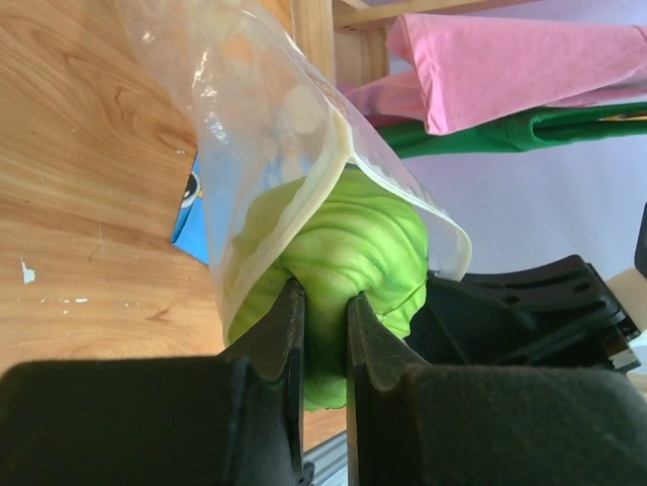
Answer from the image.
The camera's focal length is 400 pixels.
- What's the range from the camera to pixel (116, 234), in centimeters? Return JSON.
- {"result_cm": 31.0}
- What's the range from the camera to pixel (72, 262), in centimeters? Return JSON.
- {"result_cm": 28.1}
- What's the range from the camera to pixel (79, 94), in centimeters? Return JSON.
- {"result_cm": 27.6}
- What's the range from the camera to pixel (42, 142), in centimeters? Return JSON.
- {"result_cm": 25.8}
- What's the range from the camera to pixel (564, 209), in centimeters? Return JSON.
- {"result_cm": 74.9}
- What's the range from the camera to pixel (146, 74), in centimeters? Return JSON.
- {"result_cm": 32.3}
